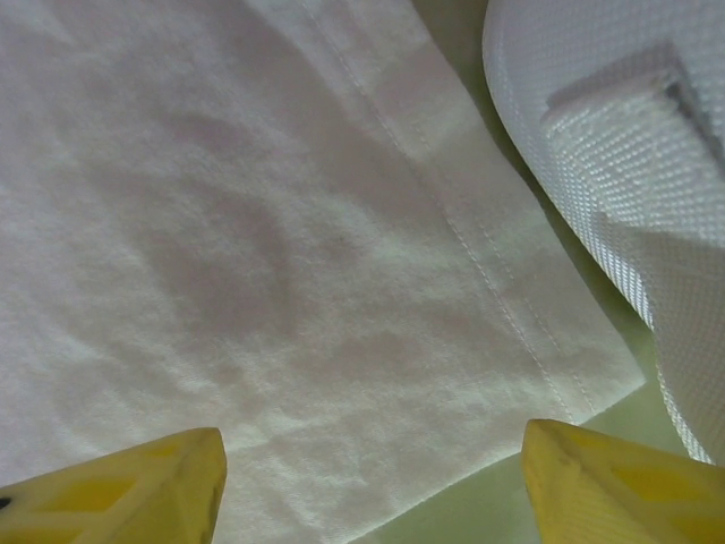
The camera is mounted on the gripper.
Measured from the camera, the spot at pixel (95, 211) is 108 mm away.
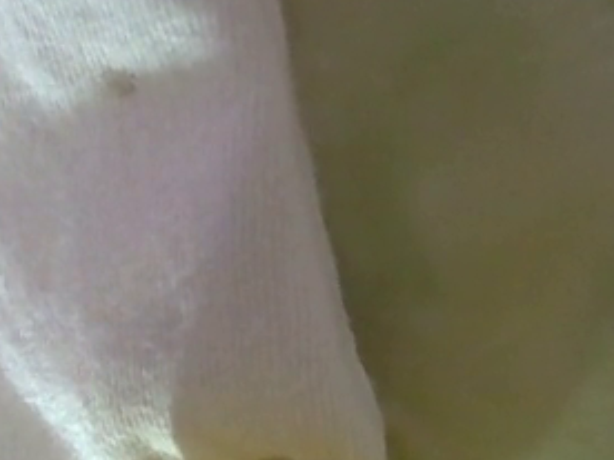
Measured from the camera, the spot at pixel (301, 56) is 76 mm away.
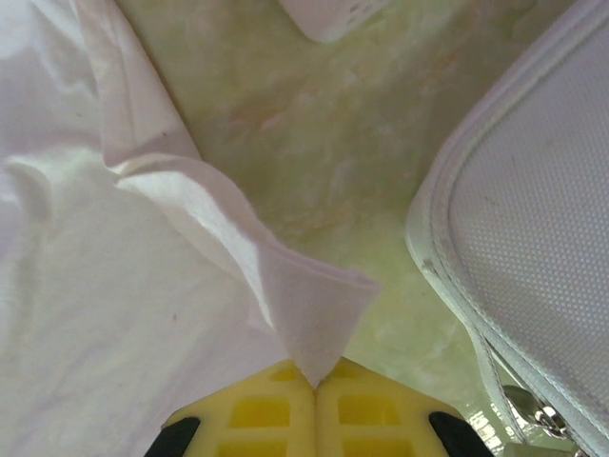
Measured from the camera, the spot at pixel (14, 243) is 239 mm away.
